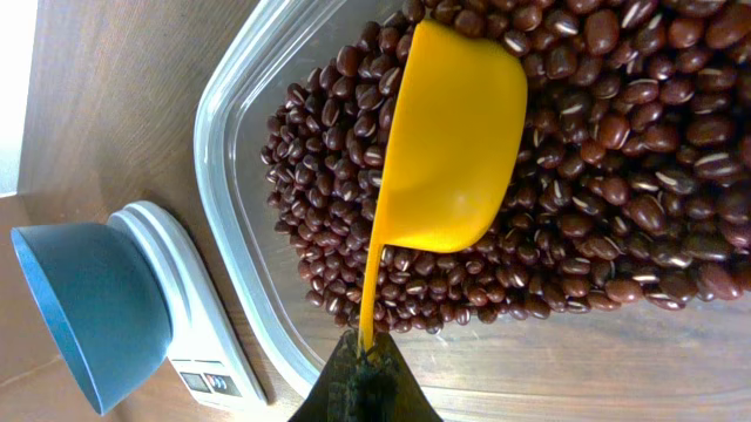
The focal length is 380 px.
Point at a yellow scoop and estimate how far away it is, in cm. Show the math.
Location: (458, 127)
Edges: (381, 182), (497, 207)
Size in pixels = sqrt((497 - 381)**2 + (207 - 182)**2) = 119 px
True size ~ 2.9 cm
Distance from the camera = focal length * true size / size in pixels = 380 * 2.9 / 119 = 9.3 cm
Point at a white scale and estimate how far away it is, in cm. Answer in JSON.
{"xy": [204, 352], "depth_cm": 34.0}
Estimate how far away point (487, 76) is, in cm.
8.5
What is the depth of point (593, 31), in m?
0.080
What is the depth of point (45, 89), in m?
0.521
